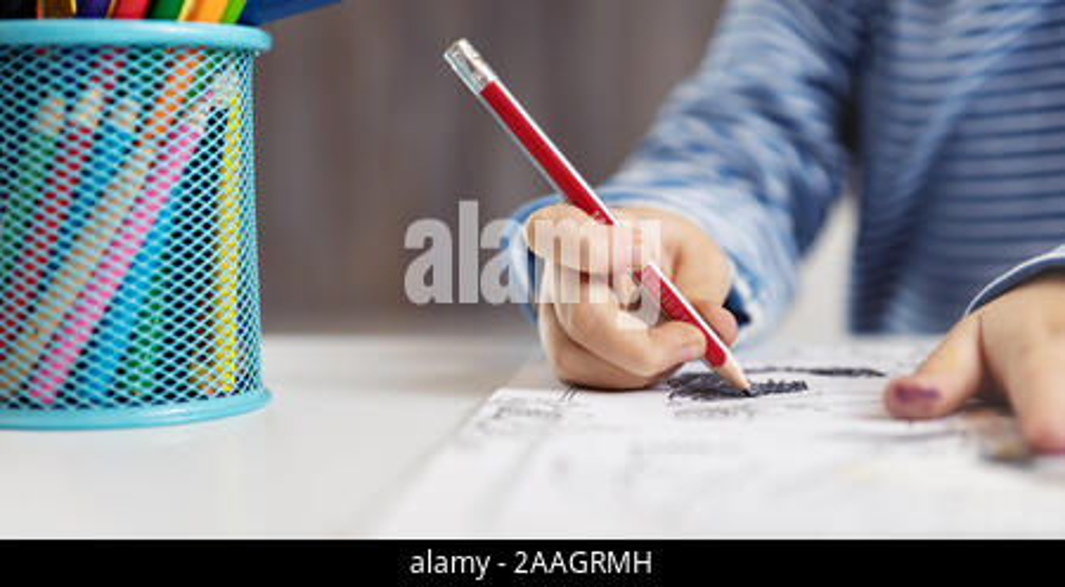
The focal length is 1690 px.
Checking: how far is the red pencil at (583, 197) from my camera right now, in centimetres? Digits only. 50.0
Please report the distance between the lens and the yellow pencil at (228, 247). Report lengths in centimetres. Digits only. 49.0
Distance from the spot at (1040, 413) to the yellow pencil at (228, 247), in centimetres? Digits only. 23.0
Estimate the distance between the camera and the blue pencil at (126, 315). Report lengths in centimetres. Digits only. 47.3
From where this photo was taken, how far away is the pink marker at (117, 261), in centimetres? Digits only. 47.0
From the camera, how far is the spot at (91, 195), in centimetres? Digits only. 47.0
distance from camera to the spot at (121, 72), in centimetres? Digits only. 47.0
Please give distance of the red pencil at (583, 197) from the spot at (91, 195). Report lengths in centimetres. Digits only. 14.1
